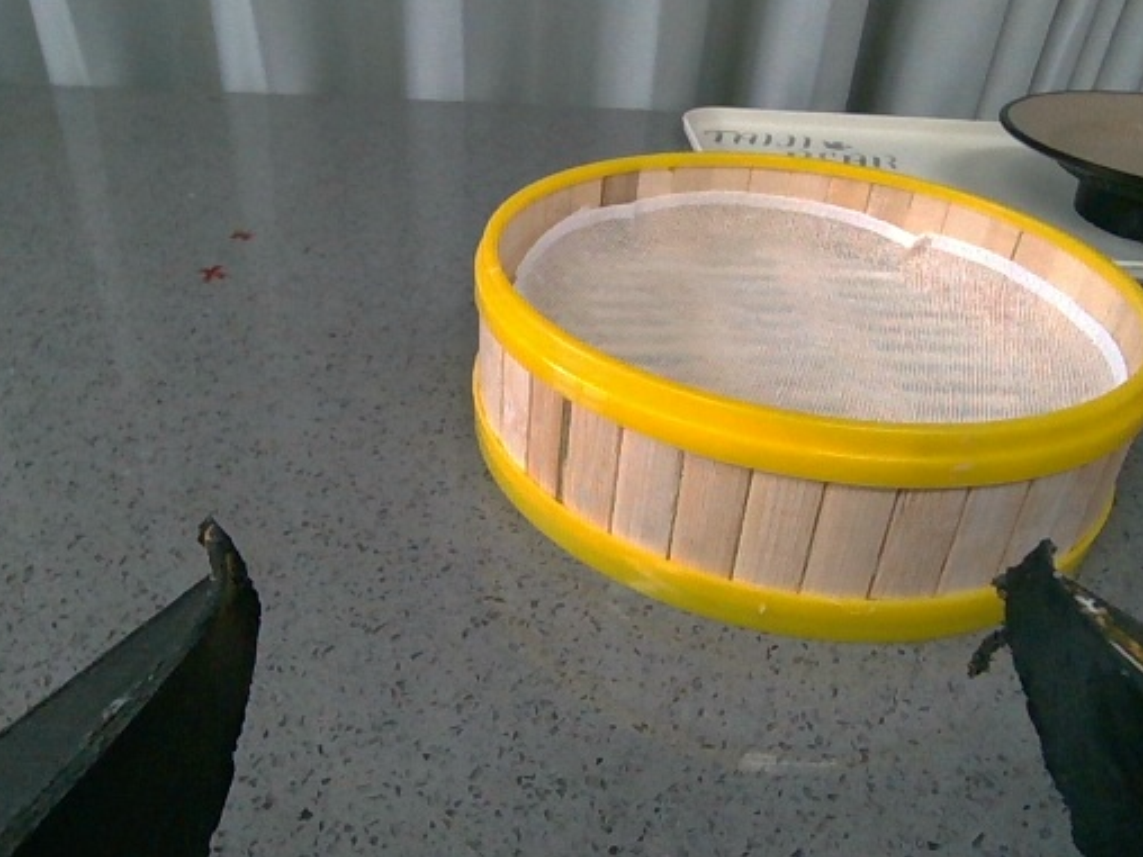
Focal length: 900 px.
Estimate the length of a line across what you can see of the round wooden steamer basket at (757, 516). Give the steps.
True span ≈ 18.1 cm
Edge pixels: (480, 343), (1126, 451)
Span in pixels = √((1126 − 480)² + (451 − 343)²) = 655 px
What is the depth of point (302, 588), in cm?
24.9
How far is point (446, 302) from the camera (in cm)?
40.9
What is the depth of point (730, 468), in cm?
21.9
